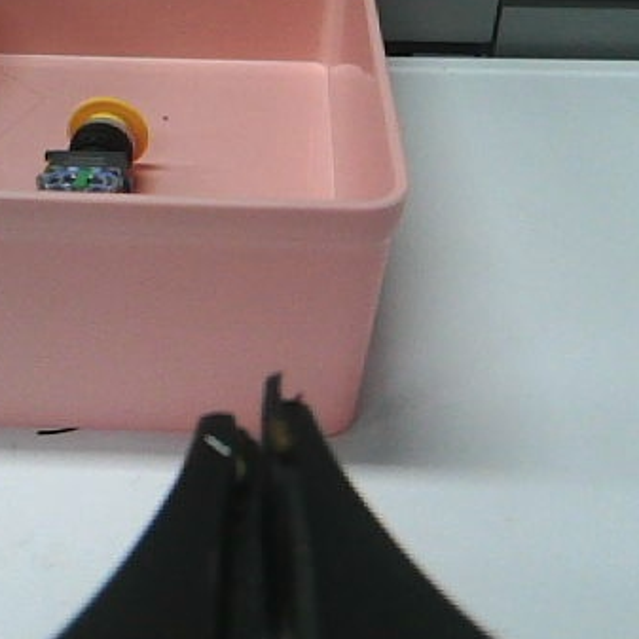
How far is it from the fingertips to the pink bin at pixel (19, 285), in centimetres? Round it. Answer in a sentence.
Measured at the fingertips, my distance to the pink bin at pixel (19, 285) is 18 centimetres.
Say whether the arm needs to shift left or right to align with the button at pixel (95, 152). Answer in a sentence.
For alignment with the button at pixel (95, 152), the direction of travel is left.
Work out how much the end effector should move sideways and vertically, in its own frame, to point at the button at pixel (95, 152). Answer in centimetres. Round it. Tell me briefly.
The gripper should go 7 centimetres left and 4 centimetres down.
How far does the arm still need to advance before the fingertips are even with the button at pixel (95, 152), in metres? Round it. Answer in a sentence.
Measured along the approach axis, the fingertips are short of the button at pixel (95, 152) by 0.30 metres.
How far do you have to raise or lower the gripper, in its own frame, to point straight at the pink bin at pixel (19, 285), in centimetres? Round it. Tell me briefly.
It's 4 centimetres down in the gripper's frame.
